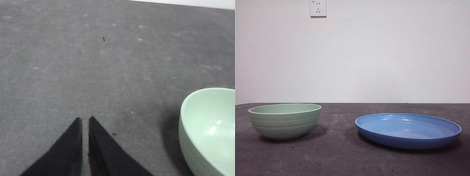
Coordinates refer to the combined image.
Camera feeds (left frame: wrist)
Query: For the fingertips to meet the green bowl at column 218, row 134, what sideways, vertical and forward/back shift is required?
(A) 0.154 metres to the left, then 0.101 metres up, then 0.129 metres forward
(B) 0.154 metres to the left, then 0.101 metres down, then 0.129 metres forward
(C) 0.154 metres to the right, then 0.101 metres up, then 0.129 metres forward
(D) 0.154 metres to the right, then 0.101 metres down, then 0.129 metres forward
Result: D
